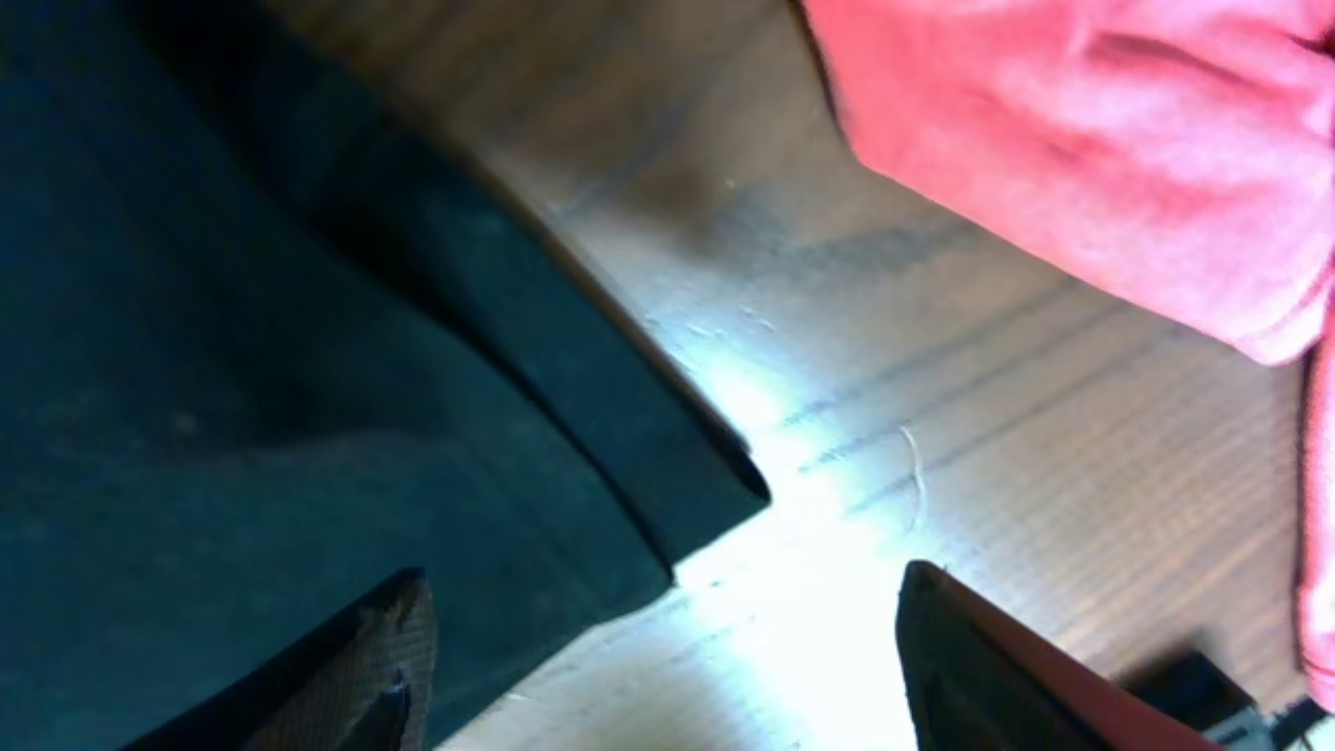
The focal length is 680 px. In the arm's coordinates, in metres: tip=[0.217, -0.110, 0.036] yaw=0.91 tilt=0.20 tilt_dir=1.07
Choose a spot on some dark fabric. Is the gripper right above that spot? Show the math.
Dark fabric: pixel (276, 445)
Going straight down, the gripper lands at: (615, 450)
Error right in the picture ≈ -0.064 m
Error up in the picture ≈ 0.007 m
Picture right, in the arm's axes = (cos(yaw), sin(yaw)) = (cos(0.91), sin(0.91)) = (0.614, 0.790)
Picture up, in the arm's axes = (-sin(yaw), cos(yaw)) = (-0.790, 0.614)
Move = error right · picture right + error up · picture up = -0.064 · (0.614, 0.790) + 0.007 · (-0.790, 0.614) = (-0.045, -0.046) m
Target = tip + move = (0.217, -0.110) + (-0.045, -0.046) = (0.172, -0.156) m
Distance to move = √((-0.045)² + (-0.046)²) = 0.064 m
Lined up (within 0.02 m)? 0.064 ≥ 0.02, so no
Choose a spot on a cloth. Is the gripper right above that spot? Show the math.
Cloth: pixel (1110, 124)
Going straight down, the gripper lands at: (615, 450)
Error right in the picture ≈ 0.089 m
Error up in the picture ≈ 0.064 m
Picture right, in the arm's axes = (cos(yaw), sin(yaw)) = (cos(0.91), sin(0.91)) = (0.614, 0.790)
Picture up, in the arm's axes = (-sin(yaw), cos(yaw)) = (-0.790, 0.614)
Move = error right · picture right + error up · picture up = 0.089 · (0.614, 0.790) + 0.064 · (-0.790, 0.614) = (0.004, 0.110) m
Target = tip + move = (0.217, -0.110) + (0.004, 0.110) = (0.221, 0.000) m
Distance to move = √(0.004² + 0.110²) = 0.110 m
Lined up (within 0.02 m)? 0.110 ≥ 0.02, so no
